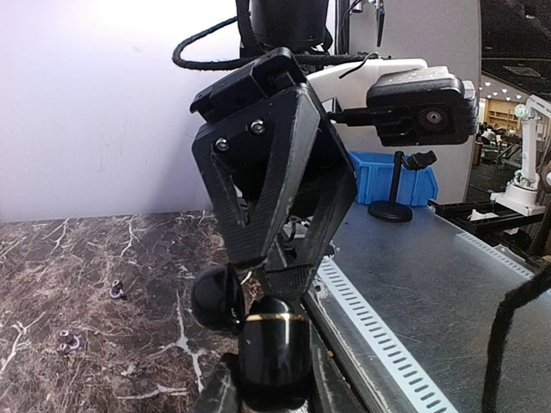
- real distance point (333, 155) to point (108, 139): 0.66 m
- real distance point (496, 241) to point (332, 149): 0.62 m
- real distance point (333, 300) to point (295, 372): 0.32 m
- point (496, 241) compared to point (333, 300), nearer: Point (333, 300)
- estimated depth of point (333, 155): 0.16 m
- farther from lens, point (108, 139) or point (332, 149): Point (108, 139)
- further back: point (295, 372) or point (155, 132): Point (155, 132)
